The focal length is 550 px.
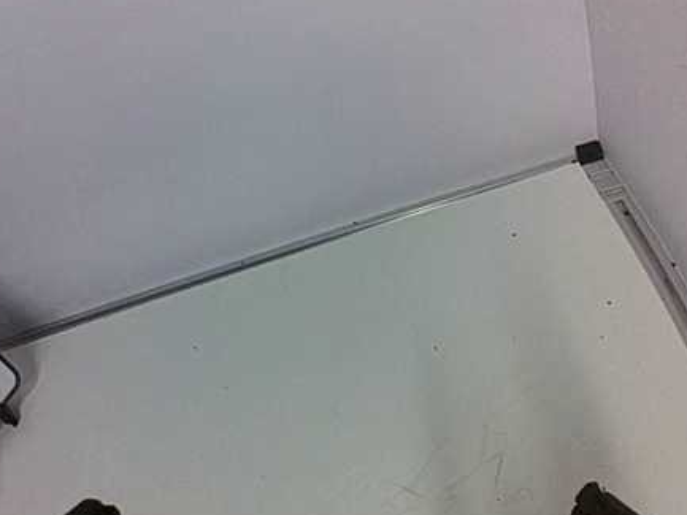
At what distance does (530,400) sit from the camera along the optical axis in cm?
41.1

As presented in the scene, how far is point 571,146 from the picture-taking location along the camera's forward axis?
0.594 meters

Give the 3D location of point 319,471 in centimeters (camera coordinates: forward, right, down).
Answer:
(43.5, -2.0, 18.0)

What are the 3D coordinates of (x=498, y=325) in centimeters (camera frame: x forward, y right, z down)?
(47.1, 13.8, 6.1)

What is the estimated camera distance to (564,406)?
39.5cm

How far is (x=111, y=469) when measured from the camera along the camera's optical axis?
51.0cm

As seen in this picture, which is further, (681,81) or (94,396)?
(94,396)

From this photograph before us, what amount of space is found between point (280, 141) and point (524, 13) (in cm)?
29.0

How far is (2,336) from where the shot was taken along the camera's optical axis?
0.789 m

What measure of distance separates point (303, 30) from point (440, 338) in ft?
1.041

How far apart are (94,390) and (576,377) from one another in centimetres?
53.2

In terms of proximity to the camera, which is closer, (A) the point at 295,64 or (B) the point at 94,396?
(A) the point at 295,64

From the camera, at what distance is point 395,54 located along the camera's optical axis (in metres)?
0.516

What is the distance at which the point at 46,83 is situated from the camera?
1.666 ft

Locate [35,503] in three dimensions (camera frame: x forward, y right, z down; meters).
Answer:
(0.512, -0.350, 0.279)

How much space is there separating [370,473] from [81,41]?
19.29 inches

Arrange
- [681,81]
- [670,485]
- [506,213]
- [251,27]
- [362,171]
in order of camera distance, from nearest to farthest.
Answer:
[670,485], [681,81], [251,27], [506,213], [362,171]

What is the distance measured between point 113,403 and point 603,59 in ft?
2.133

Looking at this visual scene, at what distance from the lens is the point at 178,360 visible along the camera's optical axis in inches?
23.18

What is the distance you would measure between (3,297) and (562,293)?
76.5cm

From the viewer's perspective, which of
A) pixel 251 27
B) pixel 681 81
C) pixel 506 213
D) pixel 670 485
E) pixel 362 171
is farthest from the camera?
pixel 362 171

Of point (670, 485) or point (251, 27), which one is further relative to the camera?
point (251, 27)

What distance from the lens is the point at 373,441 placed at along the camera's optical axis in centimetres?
43.8
